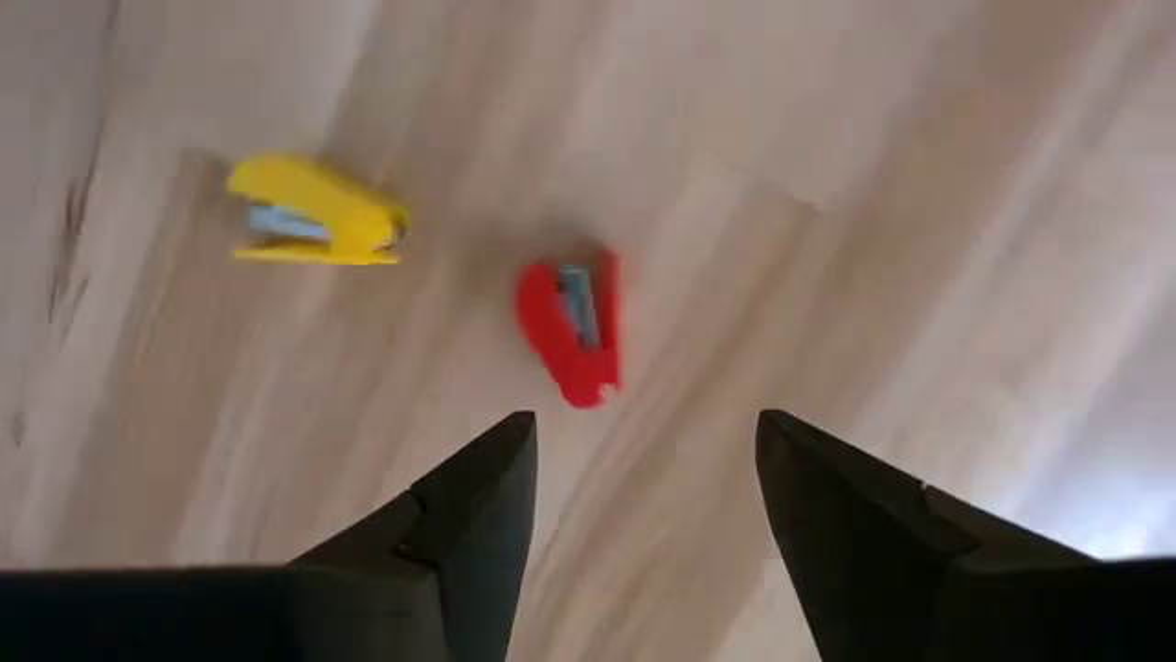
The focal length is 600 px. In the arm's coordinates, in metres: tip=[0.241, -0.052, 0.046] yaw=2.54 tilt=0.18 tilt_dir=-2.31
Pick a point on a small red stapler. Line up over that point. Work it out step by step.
Small red stapler: pixel (574, 331)
Going straight down, the gripper lands at: (630, 370)
Offset right in the picture ≈ -0.015 m
Offset up in the picture ≈ 0.011 m
Picture right, in the arm's axes = (cos(yaw), sin(yaw)) = (cos(2.54), sin(2.54)) = (-0.824, 0.566)
Picture up, in the arm's axes = (-sin(yaw), cos(yaw)) = (-0.566, -0.824)
Move = offset right · picture right + offset up · picture up = -0.015 · (-0.824, 0.566) + 0.011 · (-0.566, -0.824) = (0.006, -0.018) m
Target = tip + move = (0.241, -0.052) + (0.006, -0.018) = (0.247, -0.070) m
Distance to move = √(0.006² + (-0.018)²) = 0.019 m
Lined up to begin with (within 0.02 m)? 0.019 < 0.02, so yes
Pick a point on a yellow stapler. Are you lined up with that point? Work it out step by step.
Yellow stapler: pixel (316, 210)
Going straight down, the gripper lands at: (630, 370)
Offset right in the picture ≈ -0.074 m
Offset up in the picture ≈ 0.040 m
Picture right, in the arm's axes = (cos(yaw), sin(yaw)) = (cos(2.54), sin(2.54)) = (-0.824, 0.566)
Picture up, in the arm's axes = (-sin(yaw), cos(yaw)) = (-0.566, -0.824)
Move = offset right · picture right + offset up · picture up = -0.074 · (-0.824, 0.566) + 0.040 · (-0.566, -0.824) = (0.038, -0.075) m
Target = tip + move = (0.241, -0.052) + (0.038, -0.075) = (0.279, -0.127) m
Distance to move = √(0.038² + (-0.075)²) = 0.084 m
Lined up (within 0.02 m)? 0.084 ≥ 0.02, so no
